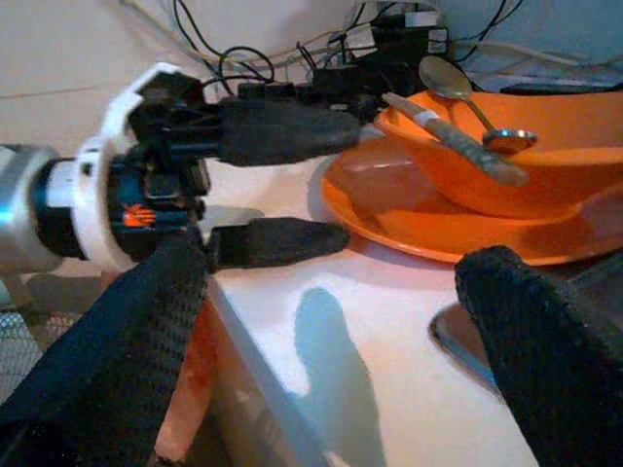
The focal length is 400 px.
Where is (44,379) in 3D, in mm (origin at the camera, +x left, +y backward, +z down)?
(39, -57, 22)

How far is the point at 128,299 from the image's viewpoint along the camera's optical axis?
71mm

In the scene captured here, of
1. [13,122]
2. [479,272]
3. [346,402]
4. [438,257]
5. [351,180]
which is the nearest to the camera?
[479,272]

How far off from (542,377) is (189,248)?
3.06 inches

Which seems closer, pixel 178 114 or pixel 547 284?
pixel 547 284

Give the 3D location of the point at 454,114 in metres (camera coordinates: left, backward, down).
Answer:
(-0.121, -0.329, -0.098)

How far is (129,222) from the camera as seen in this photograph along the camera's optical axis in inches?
6.51

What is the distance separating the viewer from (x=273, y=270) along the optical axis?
23.1cm

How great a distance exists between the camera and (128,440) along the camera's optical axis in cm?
6.4

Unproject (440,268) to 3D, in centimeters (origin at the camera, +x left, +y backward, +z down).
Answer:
(-7.3, -21.8, 2.2)

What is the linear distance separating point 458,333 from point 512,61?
21.36 inches

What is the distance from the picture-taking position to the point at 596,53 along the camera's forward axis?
1.548ft

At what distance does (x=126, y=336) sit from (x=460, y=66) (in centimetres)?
69.1

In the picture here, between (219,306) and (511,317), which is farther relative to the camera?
(219,306)

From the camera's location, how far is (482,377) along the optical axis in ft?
0.499

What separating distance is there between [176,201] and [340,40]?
0.592m

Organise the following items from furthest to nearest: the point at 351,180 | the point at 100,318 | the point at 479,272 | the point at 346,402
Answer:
the point at 351,180
the point at 346,402
the point at 479,272
the point at 100,318

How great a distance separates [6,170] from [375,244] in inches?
7.61

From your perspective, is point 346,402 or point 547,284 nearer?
point 547,284

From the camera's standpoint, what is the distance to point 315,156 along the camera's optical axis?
166 mm

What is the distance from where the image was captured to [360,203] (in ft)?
0.924

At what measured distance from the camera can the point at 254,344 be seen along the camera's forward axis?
0.184m

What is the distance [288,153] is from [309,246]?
0.257ft
